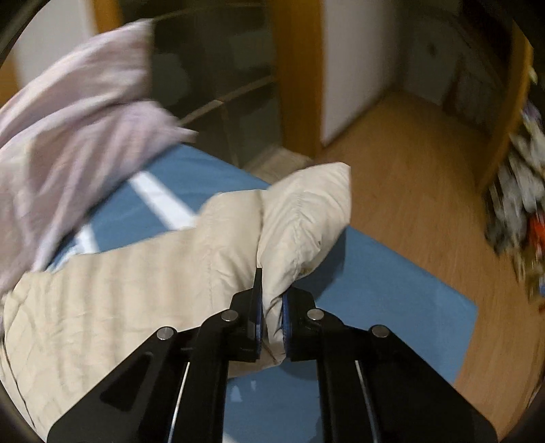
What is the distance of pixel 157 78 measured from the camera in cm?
63.1

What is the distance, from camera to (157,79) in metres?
0.631

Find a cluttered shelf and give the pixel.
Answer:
[520,191]

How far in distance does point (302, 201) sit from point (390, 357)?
0.099 m

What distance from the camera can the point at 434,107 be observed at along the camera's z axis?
6.994 ft

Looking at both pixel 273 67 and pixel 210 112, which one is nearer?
pixel 210 112

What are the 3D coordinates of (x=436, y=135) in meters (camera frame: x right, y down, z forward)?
(1.720, -0.895, 1.549)

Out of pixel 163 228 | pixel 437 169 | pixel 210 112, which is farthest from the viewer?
pixel 437 169

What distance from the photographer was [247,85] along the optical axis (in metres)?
1.019

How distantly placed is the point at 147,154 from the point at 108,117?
10.0 centimetres

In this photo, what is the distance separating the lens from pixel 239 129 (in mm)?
1169

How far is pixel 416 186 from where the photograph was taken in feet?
3.593

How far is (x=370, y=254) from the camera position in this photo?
165 millimetres

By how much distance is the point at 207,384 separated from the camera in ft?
0.148

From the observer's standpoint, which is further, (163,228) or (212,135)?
(212,135)

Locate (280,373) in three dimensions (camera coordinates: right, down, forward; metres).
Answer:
(0.006, 0.104, 0.116)

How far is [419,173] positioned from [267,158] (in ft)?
3.644

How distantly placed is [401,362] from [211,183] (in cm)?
23.6
